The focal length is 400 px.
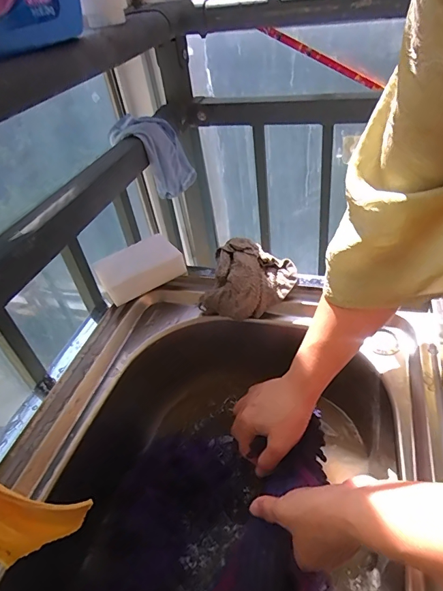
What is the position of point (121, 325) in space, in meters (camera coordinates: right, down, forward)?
(-0.127, 0.038, 0.524)

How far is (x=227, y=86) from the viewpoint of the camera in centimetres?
81.2

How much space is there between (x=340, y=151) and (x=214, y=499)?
714 millimetres

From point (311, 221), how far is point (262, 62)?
0.37 m

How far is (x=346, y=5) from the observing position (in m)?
0.54

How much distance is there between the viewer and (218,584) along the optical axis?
15.44 inches

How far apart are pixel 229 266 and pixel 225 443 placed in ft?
0.73

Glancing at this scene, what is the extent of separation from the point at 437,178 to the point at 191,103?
0.58 m

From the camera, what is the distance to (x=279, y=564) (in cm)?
36.3

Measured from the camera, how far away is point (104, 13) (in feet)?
1.65

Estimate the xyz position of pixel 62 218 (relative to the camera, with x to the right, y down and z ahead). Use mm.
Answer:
(-182, -89, 469)

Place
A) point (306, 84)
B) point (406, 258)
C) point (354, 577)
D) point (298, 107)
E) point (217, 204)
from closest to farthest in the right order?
point (406, 258) < point (354, 577) < point (298, 107) < point (306, 84) < point (217, 204)

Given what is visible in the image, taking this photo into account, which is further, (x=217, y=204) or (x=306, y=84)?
(x=217, y=204)

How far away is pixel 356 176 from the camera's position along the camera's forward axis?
0.33m

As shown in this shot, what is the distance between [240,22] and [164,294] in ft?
1.44

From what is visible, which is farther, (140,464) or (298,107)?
(298,107)

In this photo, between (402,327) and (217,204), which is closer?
(402,327)

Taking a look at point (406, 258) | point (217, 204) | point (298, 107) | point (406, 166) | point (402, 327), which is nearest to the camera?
point (406, 166)

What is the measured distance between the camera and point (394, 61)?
726mm

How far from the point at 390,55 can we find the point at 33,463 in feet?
2.79

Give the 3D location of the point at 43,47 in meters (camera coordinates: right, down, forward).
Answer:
(-0.173, -0.243, 0.395)

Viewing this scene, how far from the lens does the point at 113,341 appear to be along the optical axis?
505mm

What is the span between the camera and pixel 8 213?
0.66m
